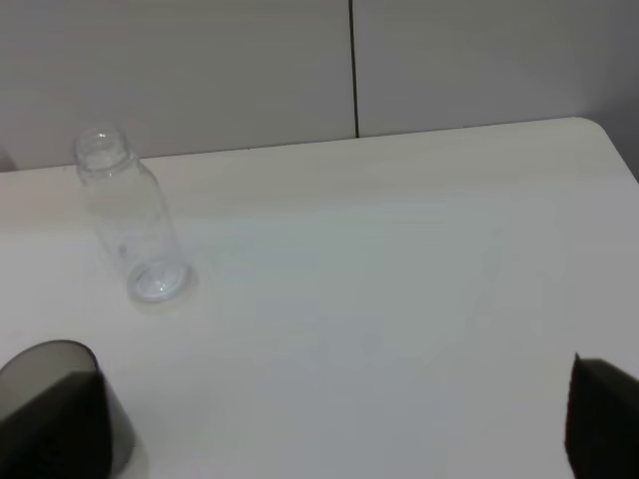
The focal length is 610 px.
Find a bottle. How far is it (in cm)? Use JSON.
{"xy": [131, 230], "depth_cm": 51.0}
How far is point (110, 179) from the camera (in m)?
0.470
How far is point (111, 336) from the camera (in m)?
0.531
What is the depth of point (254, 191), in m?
0.660
